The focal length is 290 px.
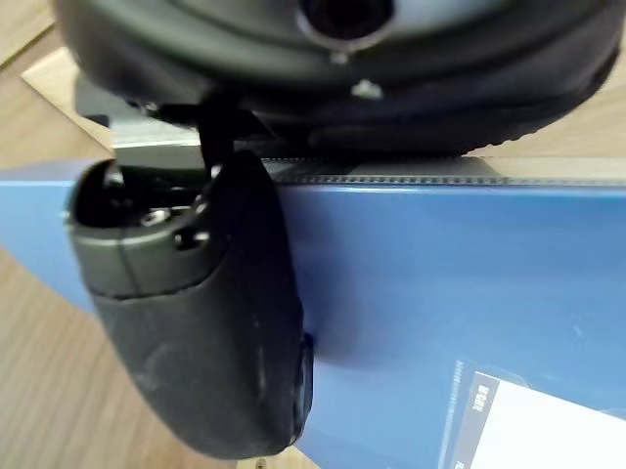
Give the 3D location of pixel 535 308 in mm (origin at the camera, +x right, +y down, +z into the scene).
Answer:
(52, 17, 71)

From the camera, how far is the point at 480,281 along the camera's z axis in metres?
0.07

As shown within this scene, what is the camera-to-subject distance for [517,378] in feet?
0.29

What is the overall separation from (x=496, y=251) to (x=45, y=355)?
0.25 meters

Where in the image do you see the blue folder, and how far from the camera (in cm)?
(440,283), 7.3 cm

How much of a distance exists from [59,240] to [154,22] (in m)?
0.12

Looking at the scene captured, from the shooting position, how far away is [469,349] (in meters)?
0.08

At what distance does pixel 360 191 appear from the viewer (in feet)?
0.21

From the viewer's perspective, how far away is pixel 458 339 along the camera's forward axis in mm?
82

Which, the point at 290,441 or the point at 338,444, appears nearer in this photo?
the point at 290,441

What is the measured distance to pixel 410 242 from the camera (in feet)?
0.23

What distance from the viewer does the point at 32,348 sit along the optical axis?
0.578 feet

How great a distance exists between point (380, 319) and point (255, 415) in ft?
0.14

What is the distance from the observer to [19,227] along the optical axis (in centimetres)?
11.9

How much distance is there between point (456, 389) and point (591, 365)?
3.8 cm

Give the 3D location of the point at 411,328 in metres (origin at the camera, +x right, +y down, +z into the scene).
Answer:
(0.026, 0.026, 0.084)

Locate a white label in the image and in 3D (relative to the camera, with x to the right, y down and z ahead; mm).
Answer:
[537, 420], at (74, 61, 99)

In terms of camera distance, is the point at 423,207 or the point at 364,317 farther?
the point at 364,317
